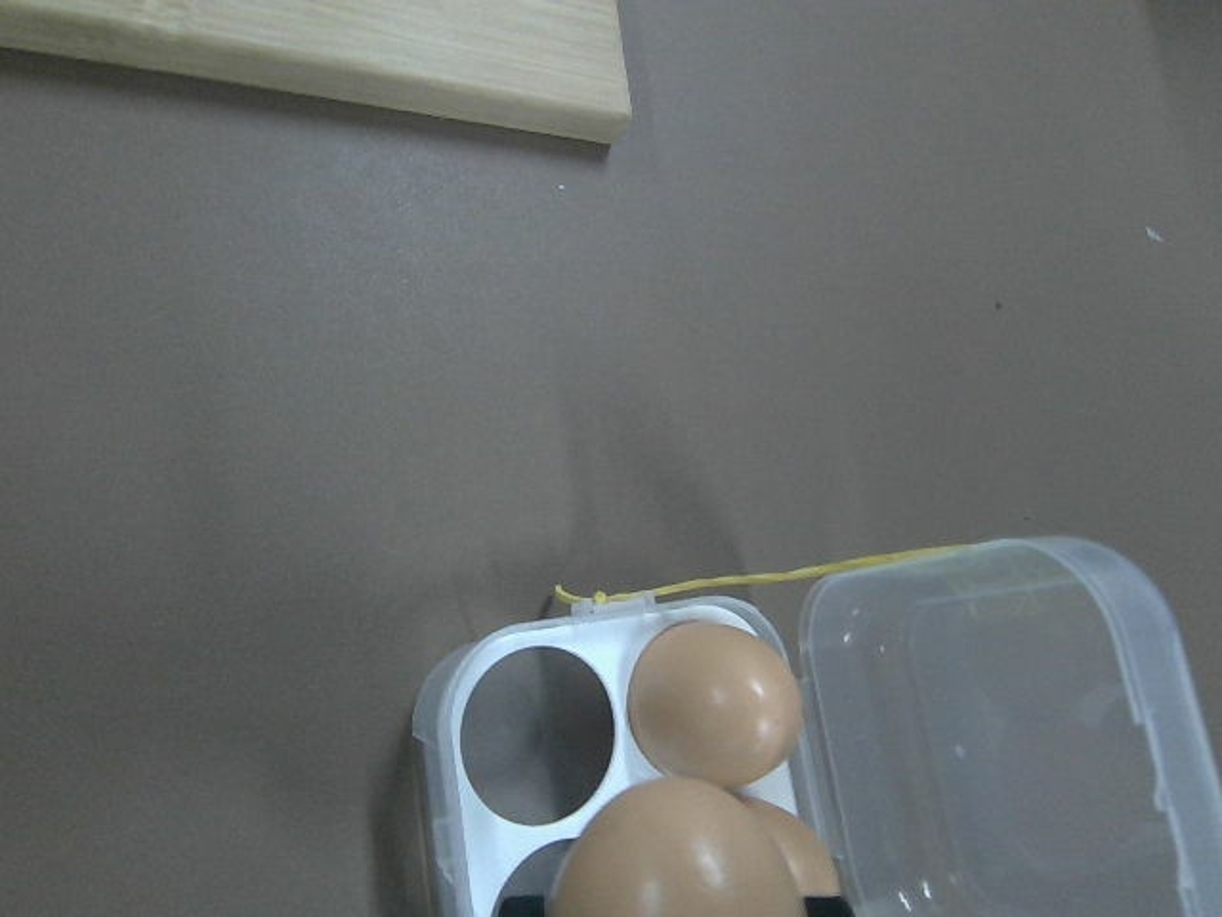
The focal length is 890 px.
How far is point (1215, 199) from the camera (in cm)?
51.3
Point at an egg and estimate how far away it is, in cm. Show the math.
Pixel: (715, 702)
Opposite edges: (631, 684), (800, 723)
Apparent size = sqrt((800 - 631)^2 + (723 - 684)^2) = 173 px
Real size: about 4.4 cm
Depth = focal length * real size / apparent size = 890 * 4.4 / 173 = 22.6 cm
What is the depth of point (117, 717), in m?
0.21
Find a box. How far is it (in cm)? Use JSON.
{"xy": [1007, 658], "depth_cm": 24.1}
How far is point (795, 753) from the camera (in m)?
0.25
